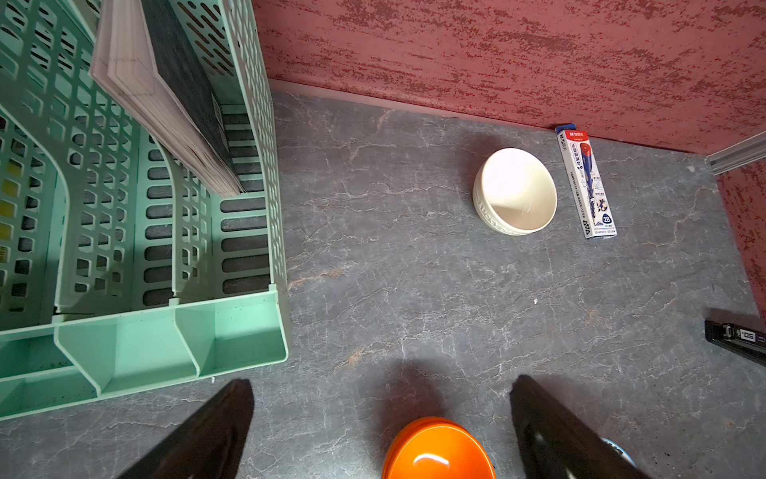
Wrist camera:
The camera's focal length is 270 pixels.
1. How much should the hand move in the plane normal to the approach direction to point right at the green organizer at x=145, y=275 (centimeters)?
Left by 26.6 cm, then down by 8.5 cm
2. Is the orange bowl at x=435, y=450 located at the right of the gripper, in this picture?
Yep
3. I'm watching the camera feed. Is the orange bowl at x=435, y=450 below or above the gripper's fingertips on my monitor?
Below
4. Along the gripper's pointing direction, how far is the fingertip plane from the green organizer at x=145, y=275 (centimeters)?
19.0 cm
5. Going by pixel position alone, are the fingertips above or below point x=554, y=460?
Above
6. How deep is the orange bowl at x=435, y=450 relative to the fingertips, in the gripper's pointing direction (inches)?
3.8 in
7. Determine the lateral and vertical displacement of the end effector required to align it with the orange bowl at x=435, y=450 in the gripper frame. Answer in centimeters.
Right by 5.8 cm, then down by 22.9 cm
